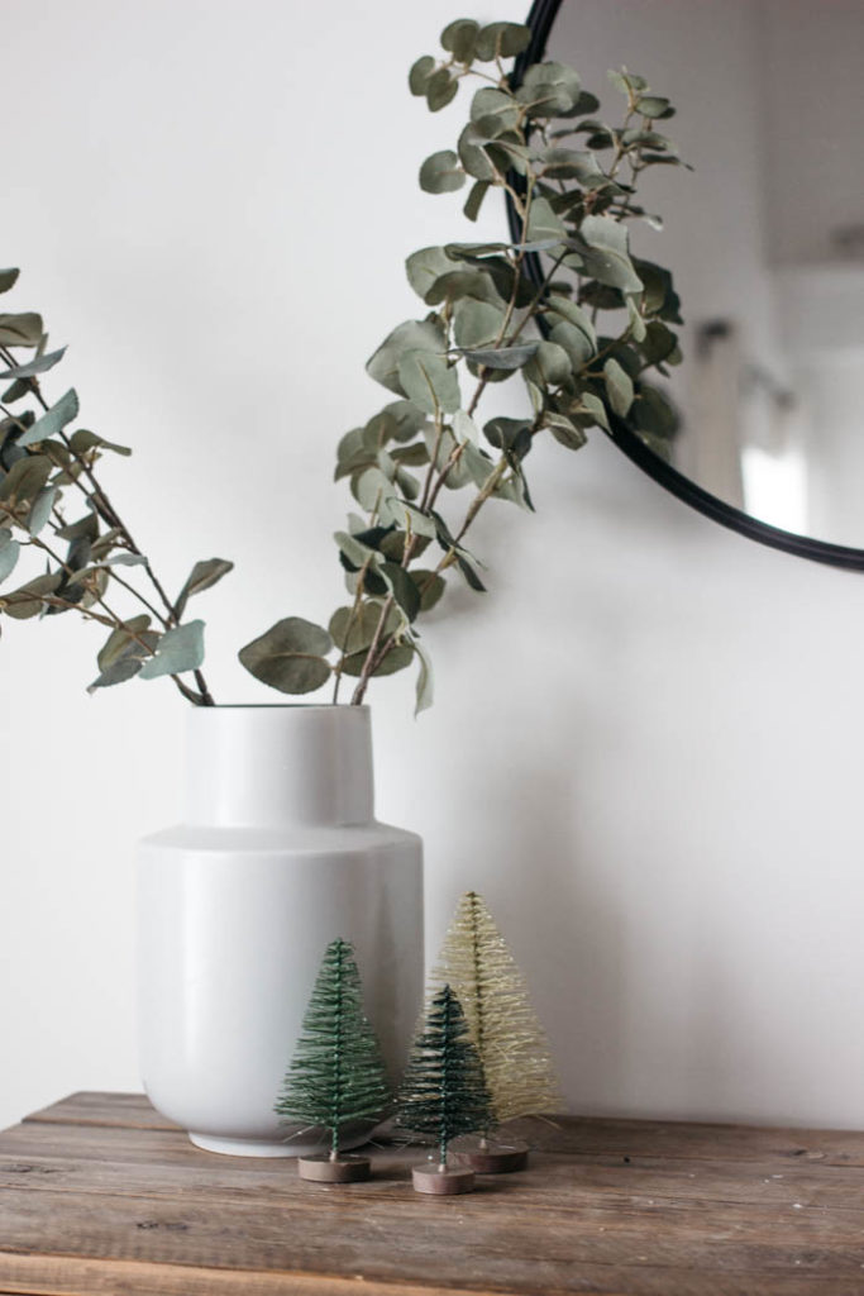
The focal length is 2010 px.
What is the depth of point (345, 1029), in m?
1.072
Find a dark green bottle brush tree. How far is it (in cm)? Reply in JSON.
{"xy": [335, 1068], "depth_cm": 107.0}
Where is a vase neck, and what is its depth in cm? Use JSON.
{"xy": [278, 766], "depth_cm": 112.3}
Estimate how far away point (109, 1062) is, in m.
1.325
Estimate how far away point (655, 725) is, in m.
1.243
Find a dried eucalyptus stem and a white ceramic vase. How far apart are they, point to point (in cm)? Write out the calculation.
Dried eucalyptus stem: at (493, 346), depth ~ 115.0 cm
White ceramic vase: at (267, 916), depth ~ 109.8 cm
Offset across the image ~ 34.2 cm
Depth offset = 115.0 - 109.8 = 5.2 cm
Distance = sqrt(offset across the image**2 + depth offset**2) = sqrt(34.2**2 + 5.2**2) = 34.6 cm
